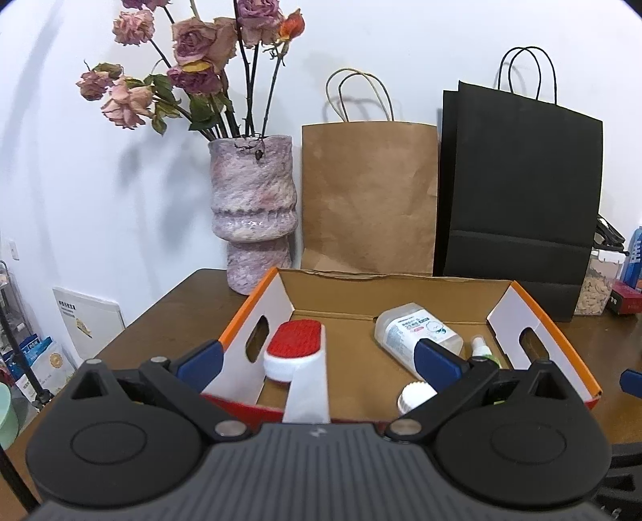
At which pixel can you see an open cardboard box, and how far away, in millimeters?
(537, 308), 273 millimeters

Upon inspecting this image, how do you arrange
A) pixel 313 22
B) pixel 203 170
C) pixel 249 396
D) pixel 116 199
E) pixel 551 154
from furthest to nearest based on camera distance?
pixel 116 199 → pixel 203 170 → pixel 313 22 → pixel 551 154 → pixel 249 396

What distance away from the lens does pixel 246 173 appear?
369 mm

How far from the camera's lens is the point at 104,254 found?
64.5cm

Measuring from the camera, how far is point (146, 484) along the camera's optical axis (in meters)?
0.036

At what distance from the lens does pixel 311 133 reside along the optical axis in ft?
1.381

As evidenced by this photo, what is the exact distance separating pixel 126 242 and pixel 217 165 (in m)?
0.411

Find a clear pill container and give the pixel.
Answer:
(413, 328)

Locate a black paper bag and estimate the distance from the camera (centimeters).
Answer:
(521, 192), 32.1 centimeters

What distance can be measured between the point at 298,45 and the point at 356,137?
20.0 centimetres

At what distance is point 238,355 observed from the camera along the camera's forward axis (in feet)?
0.822

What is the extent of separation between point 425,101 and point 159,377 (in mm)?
482

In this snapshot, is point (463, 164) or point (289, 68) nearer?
point (463, 164)

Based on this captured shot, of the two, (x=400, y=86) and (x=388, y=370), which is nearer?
(x=388, y=370)

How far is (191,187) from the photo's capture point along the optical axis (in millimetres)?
529

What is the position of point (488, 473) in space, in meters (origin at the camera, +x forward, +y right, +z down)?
(0.040, 0.032, 0.039)

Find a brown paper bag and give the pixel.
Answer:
(369, 196)

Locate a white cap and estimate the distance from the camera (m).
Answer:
(415, 394), 0.242 m

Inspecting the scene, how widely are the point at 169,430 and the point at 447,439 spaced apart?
0.060 meters

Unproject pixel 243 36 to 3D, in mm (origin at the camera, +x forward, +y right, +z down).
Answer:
(253, -85, -258)

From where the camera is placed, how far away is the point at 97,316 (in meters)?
0.737

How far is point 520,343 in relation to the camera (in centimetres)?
28.2
